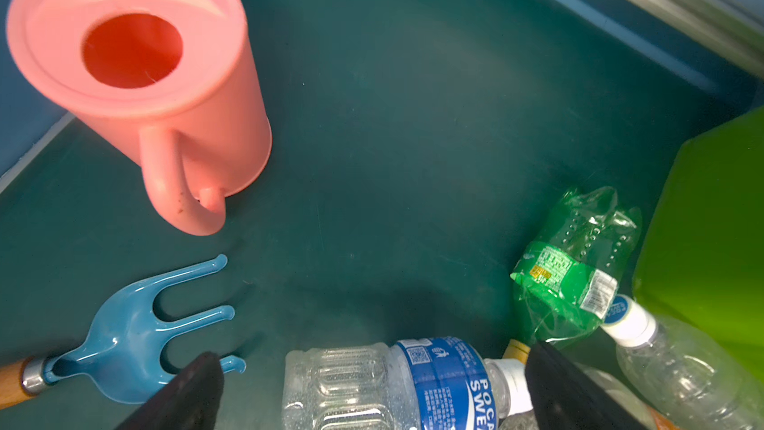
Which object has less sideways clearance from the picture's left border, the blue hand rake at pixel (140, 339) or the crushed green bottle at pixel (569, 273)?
the blue hand rake

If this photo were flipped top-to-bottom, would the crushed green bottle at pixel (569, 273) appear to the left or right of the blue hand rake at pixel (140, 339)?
right

